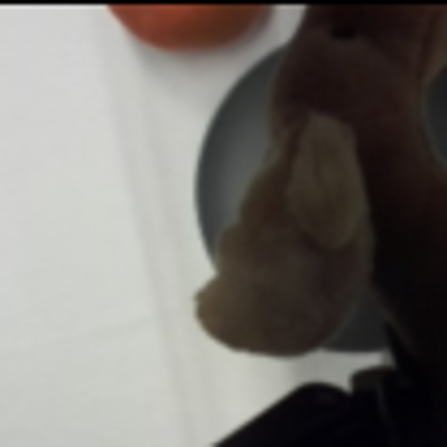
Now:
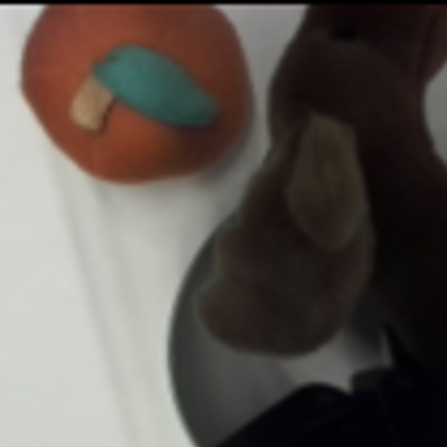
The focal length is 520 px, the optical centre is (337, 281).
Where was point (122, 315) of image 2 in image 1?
[166, 180]
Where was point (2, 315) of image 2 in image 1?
[68, 177]
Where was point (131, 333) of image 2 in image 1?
[172, 195]
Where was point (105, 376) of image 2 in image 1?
[150, 231]
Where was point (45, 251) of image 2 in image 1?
[104, 122]
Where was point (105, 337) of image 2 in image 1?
[151, 198]
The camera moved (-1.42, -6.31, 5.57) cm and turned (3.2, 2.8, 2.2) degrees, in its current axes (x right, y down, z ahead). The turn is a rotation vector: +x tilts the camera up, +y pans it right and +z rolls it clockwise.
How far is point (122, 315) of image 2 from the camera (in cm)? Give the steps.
In image 1: (166, 180)
Lens distortion: small
Without the rotation = (166, 180) rotated by (-3.2, -2.8, -2.2) degrees = (136, 215)
Shift in y = 215 − 315 = -100 px
Pixels from centre = 215 − 281 = -66 px
Depth = (focal length × move down − pixels from centre × move ahead) ÷ shift = (520 × (-6.31) − (-66) × 5.57) ÷ (-100) = (-3281.2 − (-367.62)) ÷ (-100) = -2913.58 ÷ (-100) = 29.1 cm
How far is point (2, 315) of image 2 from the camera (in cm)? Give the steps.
In image 1: (68, 177)
Lens distortion: small
Without the rotation = (68, 177) rotated by (-3.2, -2.8, -2.2) degrees = (34, 216)
Shift in y = 216 − 315 = -99 px
Pixels from centre = 216 − 281 = -65 px
Depth = (focal length × move down − pixels from centre × move ahead) ÷ shift = (520 × (-6.31) − (-65) × 5.57) ÷ (-99) = (-3281.2 − (-362.05)) ÷ (-99) = -2919.15 ÷ (-99) = 29.5 cm
